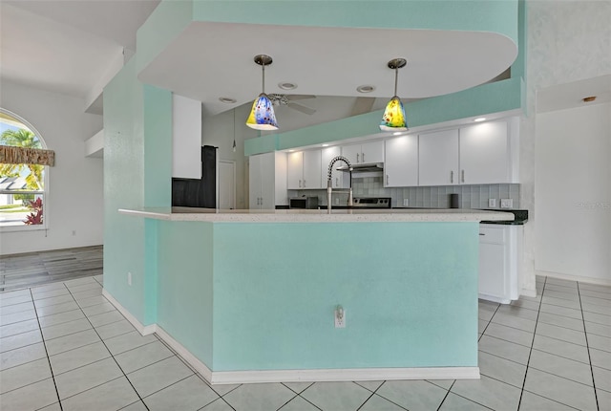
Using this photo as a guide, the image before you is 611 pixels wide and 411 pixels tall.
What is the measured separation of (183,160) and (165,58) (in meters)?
1.07

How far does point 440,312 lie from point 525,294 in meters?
2.46

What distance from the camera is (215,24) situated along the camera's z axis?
1.68 meters

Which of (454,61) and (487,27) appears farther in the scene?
(454,61)

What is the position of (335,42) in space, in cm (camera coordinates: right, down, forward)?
(19, -102, 186)

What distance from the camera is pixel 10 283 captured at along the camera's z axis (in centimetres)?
404

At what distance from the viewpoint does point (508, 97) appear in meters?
3.32

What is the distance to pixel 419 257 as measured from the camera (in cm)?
193

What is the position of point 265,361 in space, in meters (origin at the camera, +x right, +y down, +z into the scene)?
(-0.25, 1.00, 1.91)

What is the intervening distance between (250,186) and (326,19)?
16.7ft

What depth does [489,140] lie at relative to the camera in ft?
12.1

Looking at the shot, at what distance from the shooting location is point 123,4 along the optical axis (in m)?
2.89

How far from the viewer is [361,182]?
17.9ft

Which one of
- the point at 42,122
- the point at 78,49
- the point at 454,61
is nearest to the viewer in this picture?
the point at 454,61

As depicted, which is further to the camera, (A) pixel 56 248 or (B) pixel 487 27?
(A) pixel 56 248

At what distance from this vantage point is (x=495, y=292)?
3.34 m

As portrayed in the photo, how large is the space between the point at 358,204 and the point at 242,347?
3.74 meters

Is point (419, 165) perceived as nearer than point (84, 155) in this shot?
Yes

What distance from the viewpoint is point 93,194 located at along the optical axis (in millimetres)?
6969

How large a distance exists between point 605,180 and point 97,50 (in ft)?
23.9

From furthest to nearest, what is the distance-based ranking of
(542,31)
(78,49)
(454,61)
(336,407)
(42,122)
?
(42,122)
(78,49)
(542,31)
(454,61)
(336,407)

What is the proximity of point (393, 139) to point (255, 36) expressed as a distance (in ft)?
10.7

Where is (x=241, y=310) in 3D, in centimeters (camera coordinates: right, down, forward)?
(-41, 67, 191)
